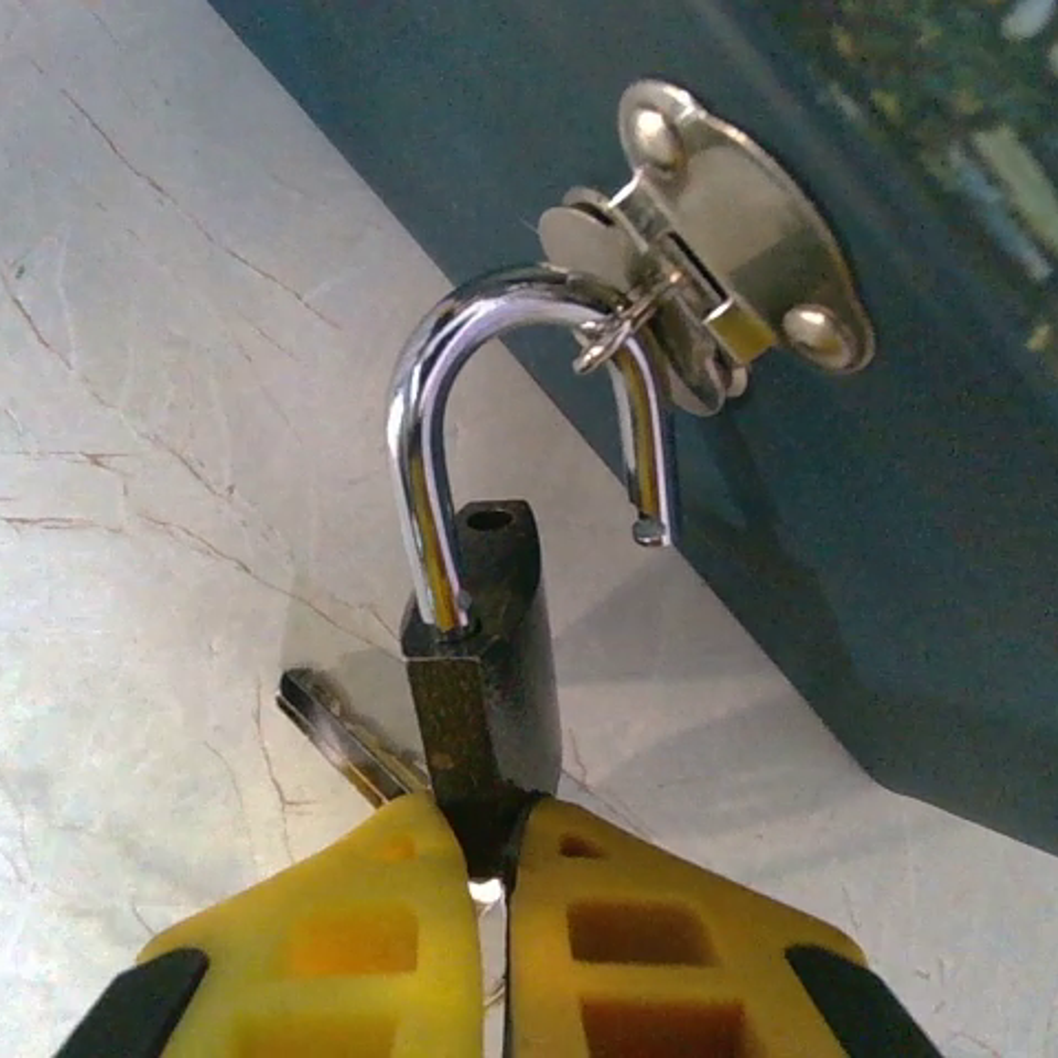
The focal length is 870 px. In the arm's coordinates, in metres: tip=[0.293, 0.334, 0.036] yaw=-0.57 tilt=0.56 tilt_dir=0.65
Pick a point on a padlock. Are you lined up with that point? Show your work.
Padlock: pixel (477, 640)
Spot straight below the gripper: (456, 807)
Gap right in the image: about -0.006 m, ignoring height (the point only appears right of the landing spot because of the viewpoint)
Gap up in the image: about 0.025 m
Image right, in the arm's axes = (cos(yaw), sin(yaw)) = (cos(-0.57), sin(-0.57)) = (0.842, -0.540)
Image up, in the arm's axes = (-sin(yaw), cos(yaw)) = (0.540, 0.842)
Move = gap right * image right + gap up * image up = -0.006 * (0.842, -0.540) + 0.025 * (0.540, 0.842) = (0.008, 0.024) m
Target = tip + move = (0.293, 0.334) + (0.008, 0.024) = (0.301, 0.358) m
Length of the move = sqrt(0.008^2 + 0.024^2) = 0.025 m
Lined up (within 0.02 m)? 0.025 >= 0.02, so no
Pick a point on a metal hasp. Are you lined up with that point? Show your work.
Metal hasp: pixel (732, 265)
Spot straight below the gripper: (456, 807)
Gap right in the image: about 0.007 m
Gap up in the image: about 0.050 m
Image right, in the arm's axes = (cos(yaw), sin(yaw)) = (cos(-0.57), sin(-0.57)) = (0.842, -0.540)
Image up, in the arm's axes = (-sin(yaw), cos(yaw)) = (0.540, 0.842)
Move = gap right * image right + gap up * image up = 0.007 * (0.842, -0.540) + 0.050 * (0.540, 0.842) = (0.033, 0.038) m
Target = tip + move = (0.293, 0.334) + (0.033, 0.038) = (0.326, 0.372) m
Length of the move = sqrt(0.033^2 + 0.038^2) = 0.050 m
Lined up (within 0.02 m)? 0.050 >= 0.02, so no
